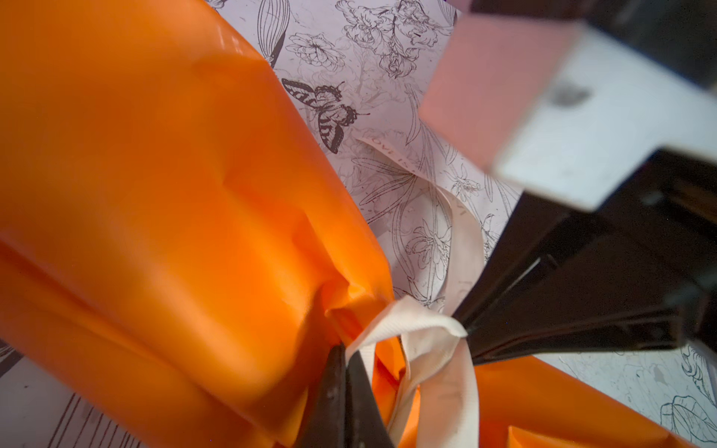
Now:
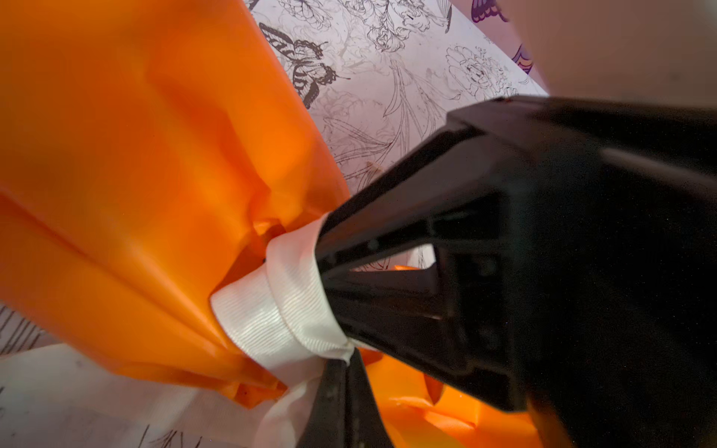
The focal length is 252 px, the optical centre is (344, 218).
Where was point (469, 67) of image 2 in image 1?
hidden
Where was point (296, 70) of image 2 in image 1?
[320, 117]
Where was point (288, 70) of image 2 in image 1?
[313, 120]
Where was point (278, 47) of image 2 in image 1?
[301, 98]
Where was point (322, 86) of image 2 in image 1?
[345, 128]
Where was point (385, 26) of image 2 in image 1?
[395, 51]
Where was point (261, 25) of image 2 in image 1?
[284, 81]
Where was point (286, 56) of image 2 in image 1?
[310, 105]
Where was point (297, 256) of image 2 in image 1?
moved
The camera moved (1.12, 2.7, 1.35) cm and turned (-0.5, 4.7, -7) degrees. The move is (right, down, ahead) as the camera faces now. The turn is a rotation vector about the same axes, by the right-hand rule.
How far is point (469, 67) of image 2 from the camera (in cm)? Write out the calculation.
Same point in image 1: hidden, so can't triangulate
Estimated depth ≈ 35.3 cm
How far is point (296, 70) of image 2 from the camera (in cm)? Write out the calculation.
Same point in image 1: (320, 117)
Lens distortion: small, but non-square pixels can throw off triangulation
Estimated depth ≈ 21.8 cm
